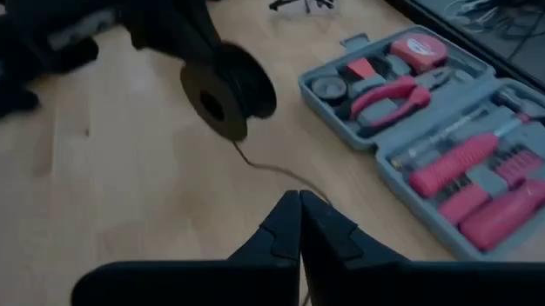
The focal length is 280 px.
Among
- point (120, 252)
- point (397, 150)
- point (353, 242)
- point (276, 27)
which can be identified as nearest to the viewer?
point (353, 242)

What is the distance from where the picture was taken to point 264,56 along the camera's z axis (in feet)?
1.30

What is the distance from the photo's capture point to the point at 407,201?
0.812 feet

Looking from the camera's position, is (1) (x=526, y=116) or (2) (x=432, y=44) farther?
(2) (x=432, y=44)

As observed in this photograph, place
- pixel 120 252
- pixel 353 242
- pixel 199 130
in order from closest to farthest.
pixel 353 242 < pixel 120 252 < pixel 199 130

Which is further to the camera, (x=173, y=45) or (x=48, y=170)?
(x=48, y=170)

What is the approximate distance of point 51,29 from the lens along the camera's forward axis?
0.563ft

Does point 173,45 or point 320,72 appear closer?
point 173,45

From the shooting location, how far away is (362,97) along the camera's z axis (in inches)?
12.17

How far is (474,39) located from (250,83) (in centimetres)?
34.6

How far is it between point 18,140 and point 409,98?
449 millimetres

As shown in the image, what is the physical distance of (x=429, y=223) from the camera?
0.773 ft

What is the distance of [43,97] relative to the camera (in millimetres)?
368

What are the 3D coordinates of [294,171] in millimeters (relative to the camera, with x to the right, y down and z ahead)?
(22, 19, 287)

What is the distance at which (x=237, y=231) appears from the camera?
0.25m

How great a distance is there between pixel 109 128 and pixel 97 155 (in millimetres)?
39

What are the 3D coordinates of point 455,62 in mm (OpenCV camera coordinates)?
(223, -111, 344)

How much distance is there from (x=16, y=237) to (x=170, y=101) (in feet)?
0.67

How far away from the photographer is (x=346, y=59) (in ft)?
1.16

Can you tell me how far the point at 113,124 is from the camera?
0.33 m

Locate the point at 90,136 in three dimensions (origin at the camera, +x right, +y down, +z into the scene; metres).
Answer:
(-0.212, -0.020, 0.325)

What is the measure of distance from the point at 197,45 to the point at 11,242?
0.25 m

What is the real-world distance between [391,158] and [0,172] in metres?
0.41
